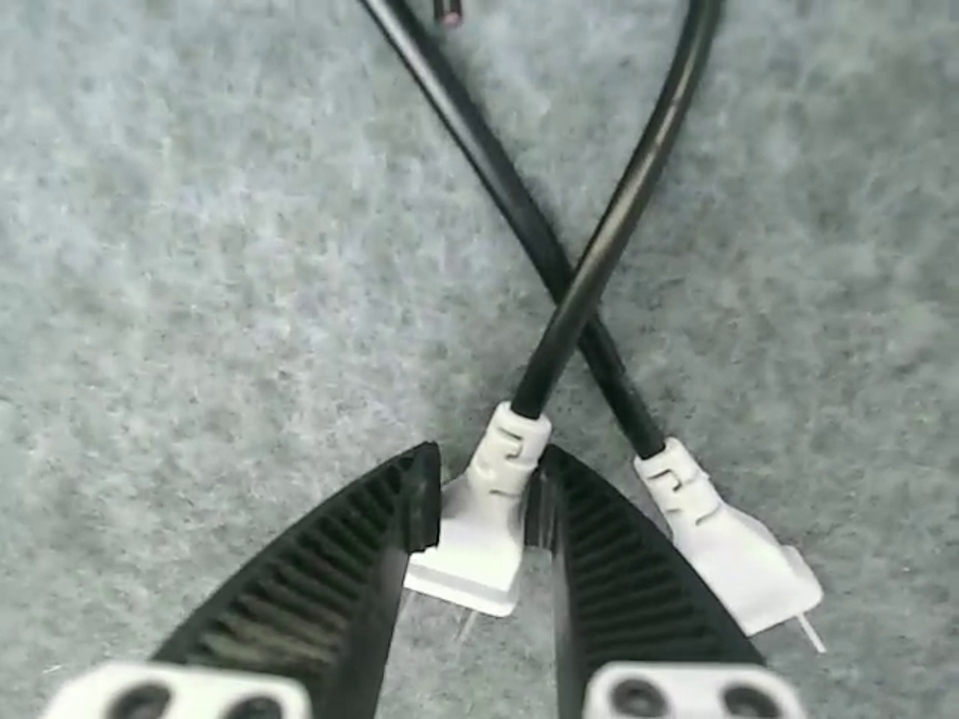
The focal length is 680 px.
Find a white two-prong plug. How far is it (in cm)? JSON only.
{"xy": [483, 525], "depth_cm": 12.4}
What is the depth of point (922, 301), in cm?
11.9
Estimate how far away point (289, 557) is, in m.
0.097
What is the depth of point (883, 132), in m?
0.111
